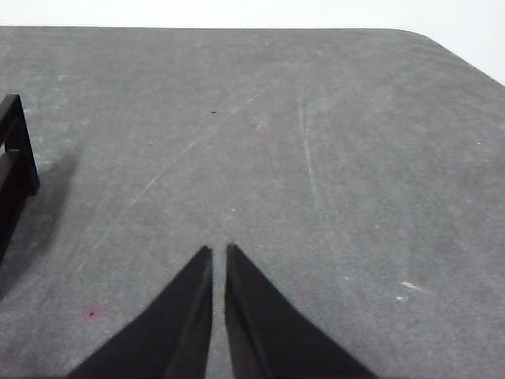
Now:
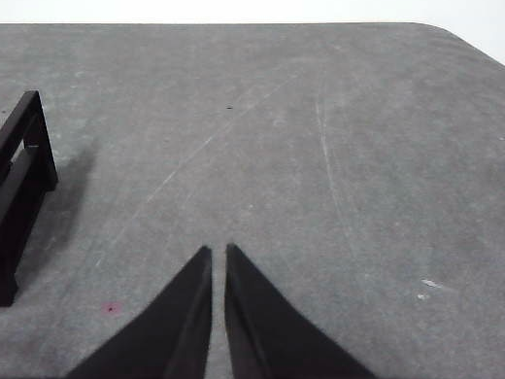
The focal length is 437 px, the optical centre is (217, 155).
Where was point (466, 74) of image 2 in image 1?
[445, 80]
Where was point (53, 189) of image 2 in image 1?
[35, 193]
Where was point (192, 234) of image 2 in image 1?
[175, 238]
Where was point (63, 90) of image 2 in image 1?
[46, 94]
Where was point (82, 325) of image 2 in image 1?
[62, 330]
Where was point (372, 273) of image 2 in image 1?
[352, 275]
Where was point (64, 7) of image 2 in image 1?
[48, 10]
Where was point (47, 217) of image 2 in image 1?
[28, 221]
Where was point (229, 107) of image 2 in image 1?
[213, 111]
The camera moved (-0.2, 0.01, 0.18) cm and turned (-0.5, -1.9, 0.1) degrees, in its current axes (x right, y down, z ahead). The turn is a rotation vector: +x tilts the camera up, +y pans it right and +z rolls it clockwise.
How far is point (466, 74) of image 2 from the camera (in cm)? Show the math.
In image 1: (445, 80)
Lens distortion: small
With the camera's turn undone = (445, 80) rotated by (0.5, 1.9, -0.1) degrees = (464, 74)
Parallax in x = 464 - 466 = -2 px, too small to triangulate
Depth ≈ 54.0 cm
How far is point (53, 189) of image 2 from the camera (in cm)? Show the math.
In image 1: (35, 193)
Lens distortion: small
With the camera's turn undone = (35, 193) rotated by (0.5, 1.9, -0.1) degrees = (52, 189)
Parallax in x = 52 - 53 = -1 px, too small to triangulate
Depth ≈ 33.2 cm
